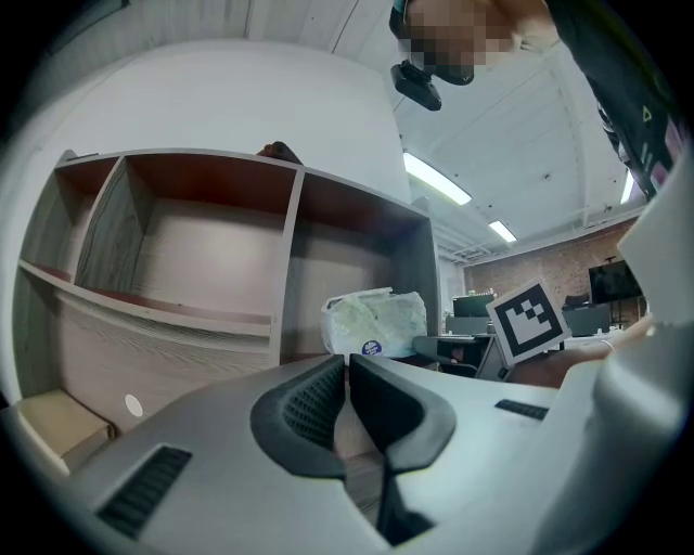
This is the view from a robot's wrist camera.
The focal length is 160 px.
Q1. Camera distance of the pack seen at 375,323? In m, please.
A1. Roughly 0.217 m from the viewpoint.

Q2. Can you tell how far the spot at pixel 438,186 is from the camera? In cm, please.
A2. Depth: 167.1 cm.

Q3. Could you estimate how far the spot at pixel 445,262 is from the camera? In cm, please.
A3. The depth is 501.7 cm.

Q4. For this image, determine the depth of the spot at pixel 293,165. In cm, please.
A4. Estimated at 19.2 cm.

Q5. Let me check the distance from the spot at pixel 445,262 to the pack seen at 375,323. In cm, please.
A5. Around 581.6 cm.

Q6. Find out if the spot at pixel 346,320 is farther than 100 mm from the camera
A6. yes

